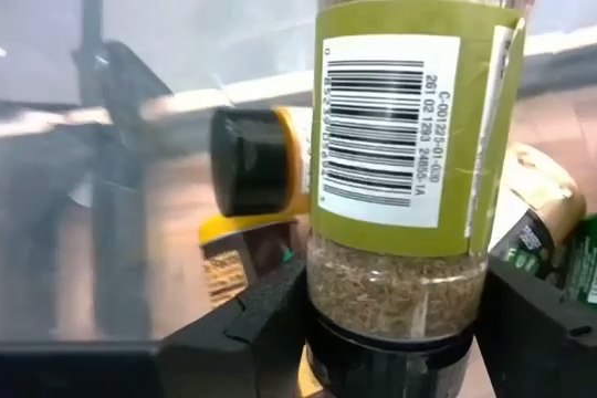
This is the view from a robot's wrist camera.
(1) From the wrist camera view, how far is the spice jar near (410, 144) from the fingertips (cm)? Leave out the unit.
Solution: 5.2
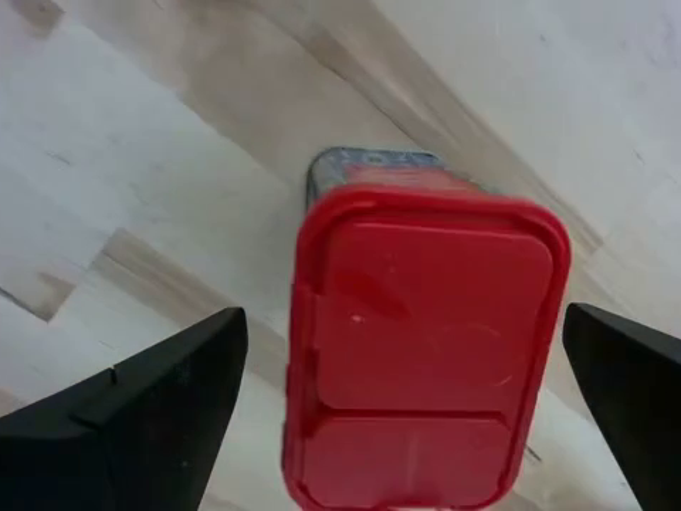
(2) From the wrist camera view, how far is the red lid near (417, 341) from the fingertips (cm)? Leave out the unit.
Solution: 3.1
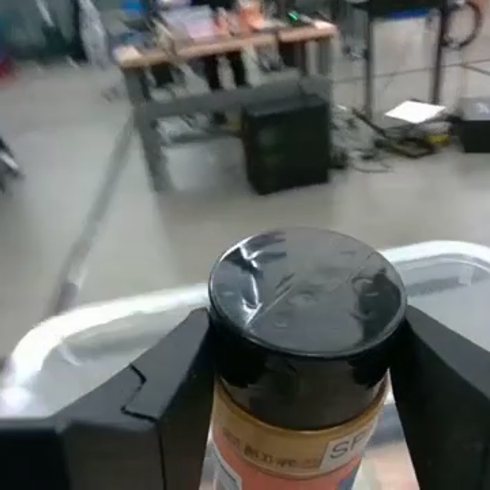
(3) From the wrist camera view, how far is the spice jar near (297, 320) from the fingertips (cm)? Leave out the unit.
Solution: 2.3
